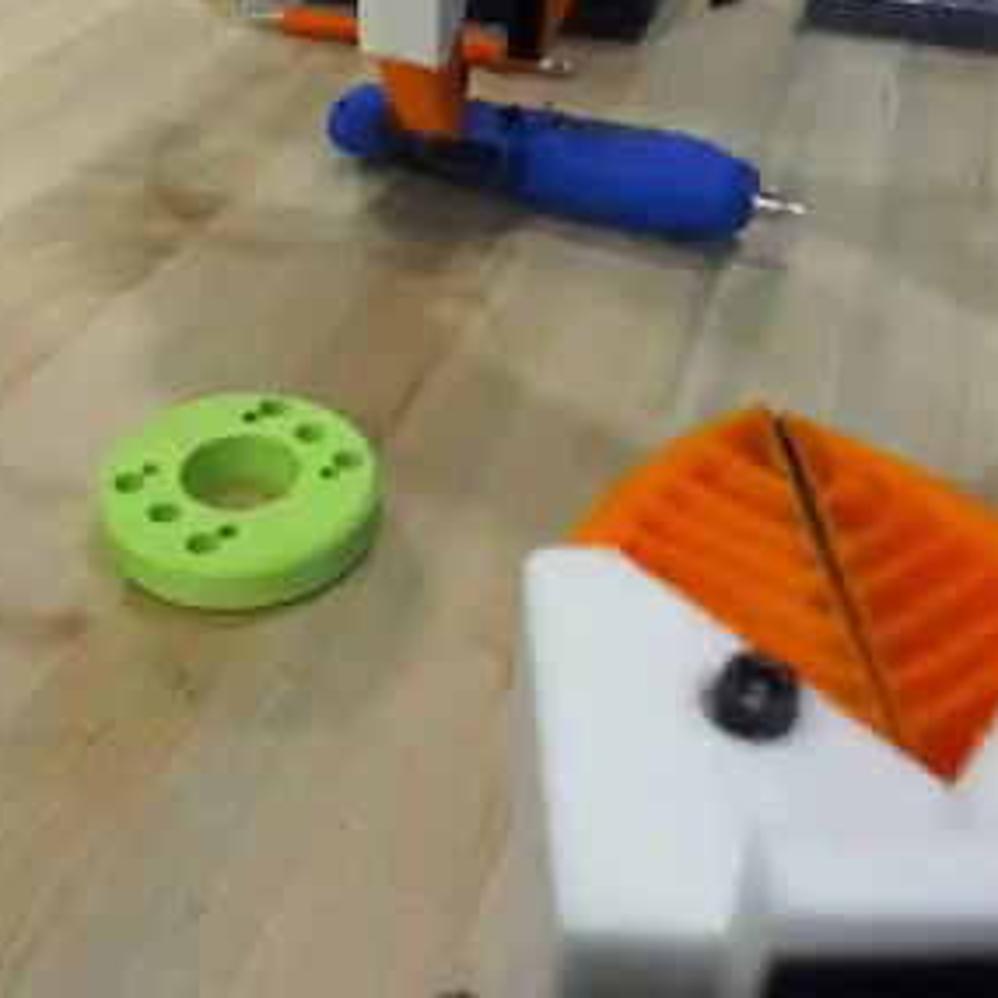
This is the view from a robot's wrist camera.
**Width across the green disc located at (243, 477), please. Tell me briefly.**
About 8.7 cm across.

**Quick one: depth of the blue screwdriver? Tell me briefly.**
Estimated at 55.3 cm.

